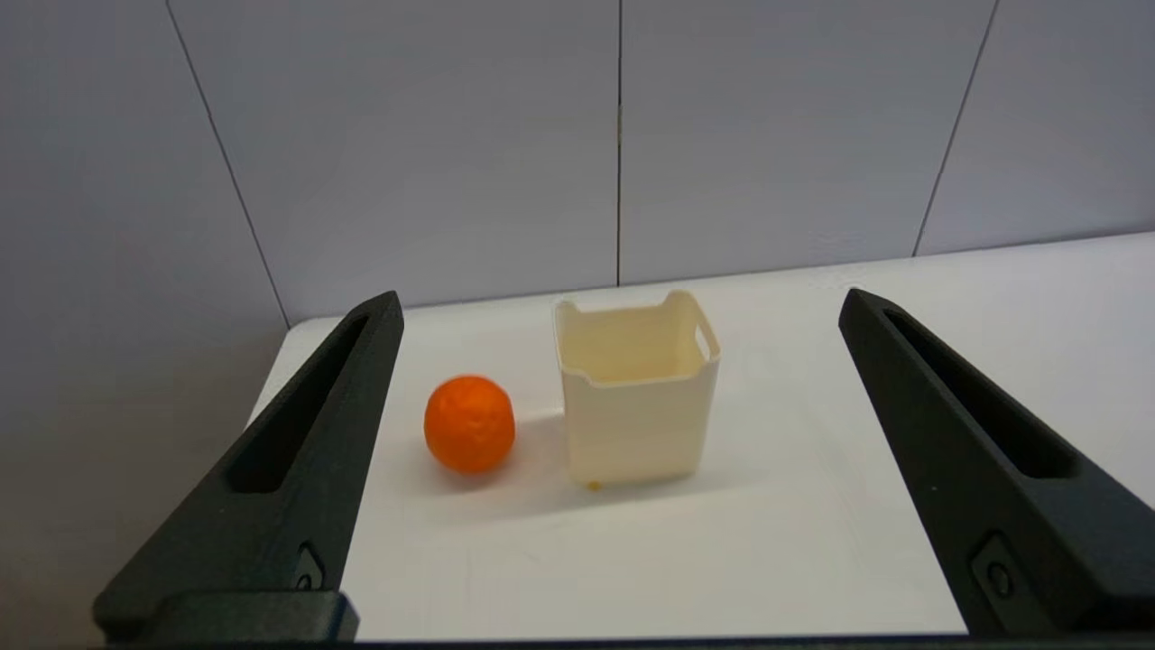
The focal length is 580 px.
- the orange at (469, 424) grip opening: 0.071 meters
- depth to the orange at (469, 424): 0.451 meters
